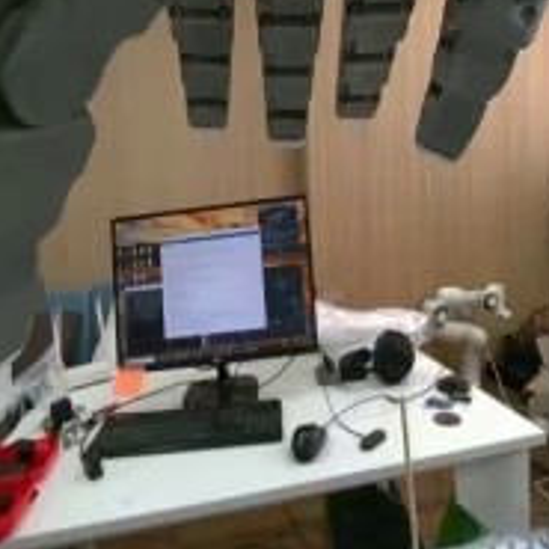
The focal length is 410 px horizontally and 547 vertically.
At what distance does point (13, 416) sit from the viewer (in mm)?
1170

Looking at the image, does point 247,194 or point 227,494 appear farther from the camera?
point 247,194

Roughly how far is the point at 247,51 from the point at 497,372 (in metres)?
2.370

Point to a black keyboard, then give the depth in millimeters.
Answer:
(185, 431), 920 millimeters

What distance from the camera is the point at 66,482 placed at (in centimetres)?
80.1

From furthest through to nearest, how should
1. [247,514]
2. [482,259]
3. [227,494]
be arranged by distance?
[482,259] → [247,514] → [227,494]

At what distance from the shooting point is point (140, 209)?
2527 millimetres

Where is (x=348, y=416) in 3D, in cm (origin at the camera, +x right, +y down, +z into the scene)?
(17.0, 24.7, 94.6)

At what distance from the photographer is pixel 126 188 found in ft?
8.219

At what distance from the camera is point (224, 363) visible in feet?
3.530

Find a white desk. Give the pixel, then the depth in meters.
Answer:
[244,488], 0.740 meters

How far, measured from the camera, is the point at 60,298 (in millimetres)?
2444

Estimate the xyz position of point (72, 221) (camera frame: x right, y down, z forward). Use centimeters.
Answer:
(-125.0, -24.9, 246.6)

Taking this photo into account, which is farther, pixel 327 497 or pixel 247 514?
pixel 247 514

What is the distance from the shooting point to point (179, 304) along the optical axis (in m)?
1.072

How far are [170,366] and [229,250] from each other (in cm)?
27.8

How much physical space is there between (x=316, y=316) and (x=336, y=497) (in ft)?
1.265

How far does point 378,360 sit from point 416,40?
2.127 meters

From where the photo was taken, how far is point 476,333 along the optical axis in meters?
2.586

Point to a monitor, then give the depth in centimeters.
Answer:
[218,283], 107.4 centimeters
